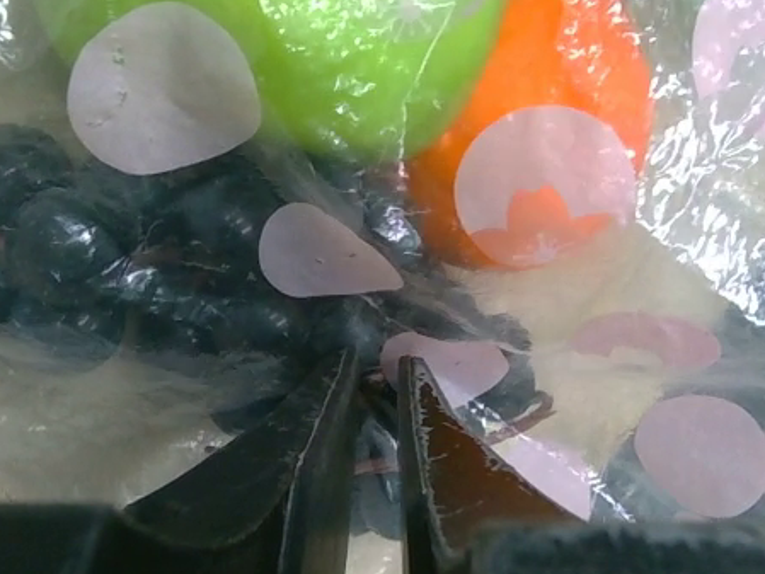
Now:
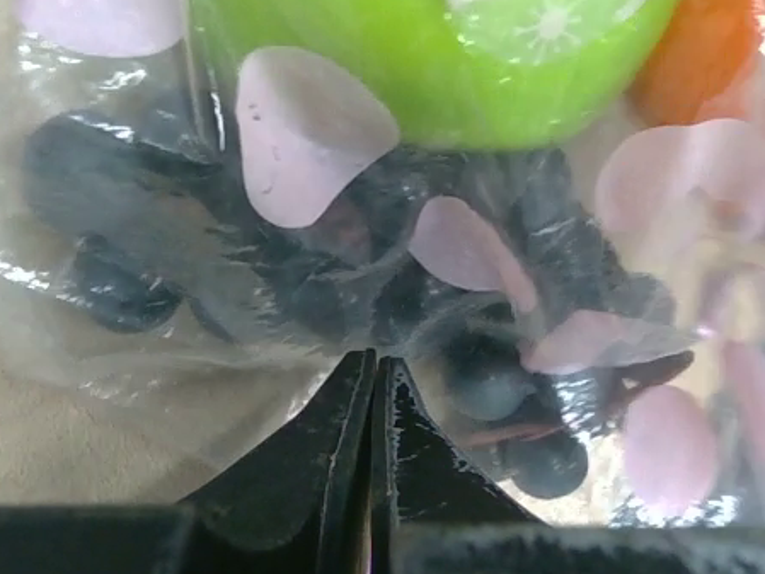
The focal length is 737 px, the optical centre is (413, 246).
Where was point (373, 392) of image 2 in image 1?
on the gripper
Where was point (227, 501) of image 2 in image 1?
on the gripper
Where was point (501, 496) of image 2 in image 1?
on the gripper
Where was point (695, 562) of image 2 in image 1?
on the gripper
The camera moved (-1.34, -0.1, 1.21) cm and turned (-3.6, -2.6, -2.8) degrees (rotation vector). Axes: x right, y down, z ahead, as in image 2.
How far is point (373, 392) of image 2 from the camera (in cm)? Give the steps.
Same point in image 1: it moves with the camera, so can't triangulate
Depth by eye ≈ 11.8 cm
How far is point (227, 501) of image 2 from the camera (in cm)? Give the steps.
Same point in image 1: it moves with the camera, so can't triangulate
Depth by eye ≈ 7.5 cm
